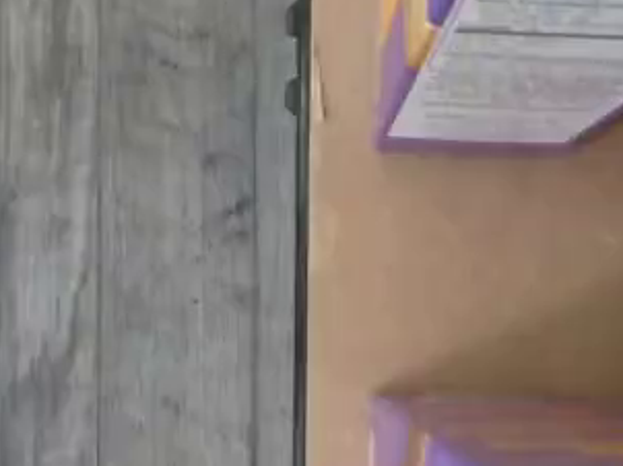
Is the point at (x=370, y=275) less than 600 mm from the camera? yes
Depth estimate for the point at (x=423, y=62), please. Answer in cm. about 20.9 cm
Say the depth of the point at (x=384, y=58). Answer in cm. about 26.9 cm
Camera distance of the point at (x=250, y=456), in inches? about 14.7 in
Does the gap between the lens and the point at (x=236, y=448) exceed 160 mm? yes
